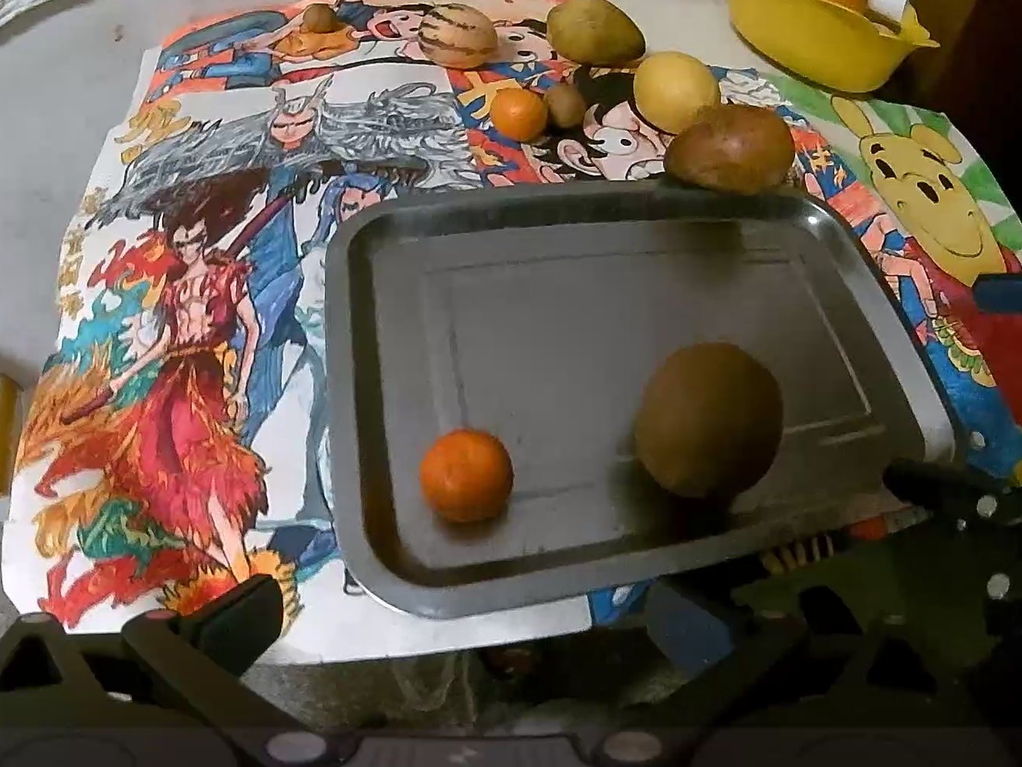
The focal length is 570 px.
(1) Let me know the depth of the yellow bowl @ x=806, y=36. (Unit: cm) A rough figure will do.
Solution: From where the picture was taken, the yellow bowl @ x=806, y=36 is about 31 cm away.
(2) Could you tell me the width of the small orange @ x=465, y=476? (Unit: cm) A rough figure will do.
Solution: To fit around the small orange @ x=465, y=476, the fingers should spread 3 cm.
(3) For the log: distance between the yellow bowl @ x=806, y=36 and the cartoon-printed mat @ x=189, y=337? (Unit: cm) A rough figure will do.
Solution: Taking depth into account, the yellow bowl @ x=806, y=36 and the cartoon-printed mat @ x=189, y=337 are 50 cm apart.
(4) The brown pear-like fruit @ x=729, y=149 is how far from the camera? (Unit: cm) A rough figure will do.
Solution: The distance between the lens and the brown pear-like fruit @ x=729, y=149 is 25 cm.
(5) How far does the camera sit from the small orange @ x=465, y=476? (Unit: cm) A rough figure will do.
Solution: The small orange @ x=465, y=476 has a depth from the camera of 20 cm.
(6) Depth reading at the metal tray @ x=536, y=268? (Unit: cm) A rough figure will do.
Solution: The metal tray @ x=536, y=268 sits 27 cm from the camera.
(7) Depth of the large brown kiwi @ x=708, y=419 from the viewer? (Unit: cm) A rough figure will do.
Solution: Relative to the camera, the large brown kiwi @ x=708, y=419 sits at a depth of 18 cm.
